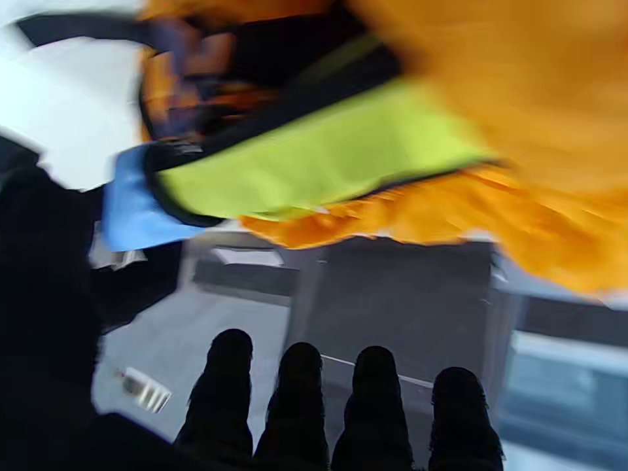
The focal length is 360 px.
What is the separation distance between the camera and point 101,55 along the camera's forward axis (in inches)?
13.65

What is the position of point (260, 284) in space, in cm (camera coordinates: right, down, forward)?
(-11.0, 9.9, 72.4)

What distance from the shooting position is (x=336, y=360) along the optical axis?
0.614 metres

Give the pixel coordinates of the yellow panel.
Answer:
[320, 163]

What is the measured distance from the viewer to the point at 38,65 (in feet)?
1.264

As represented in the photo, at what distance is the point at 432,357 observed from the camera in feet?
1.791

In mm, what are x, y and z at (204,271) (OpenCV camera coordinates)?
(-247, 81, 799)

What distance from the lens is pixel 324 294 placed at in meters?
0.657

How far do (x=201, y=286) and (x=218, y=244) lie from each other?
0.102 meters

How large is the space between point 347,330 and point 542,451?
0.310m

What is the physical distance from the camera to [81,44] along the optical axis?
33.4cm

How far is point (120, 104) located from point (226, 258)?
40.9 cm

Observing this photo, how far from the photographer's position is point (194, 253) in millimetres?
823

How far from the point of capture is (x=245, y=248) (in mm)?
761
